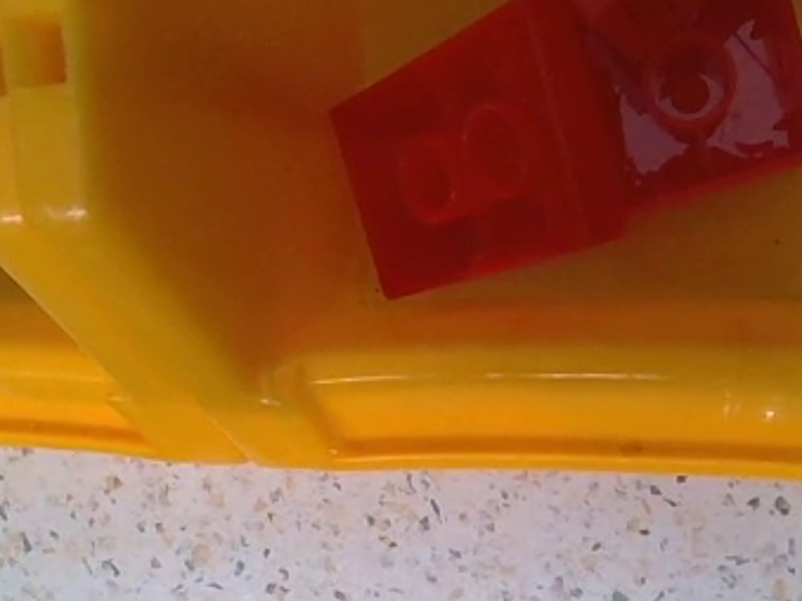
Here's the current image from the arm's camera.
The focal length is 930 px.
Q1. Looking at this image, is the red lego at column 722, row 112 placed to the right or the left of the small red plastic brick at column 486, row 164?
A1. Right.

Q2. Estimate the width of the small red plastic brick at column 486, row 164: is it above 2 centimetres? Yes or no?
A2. Yes.

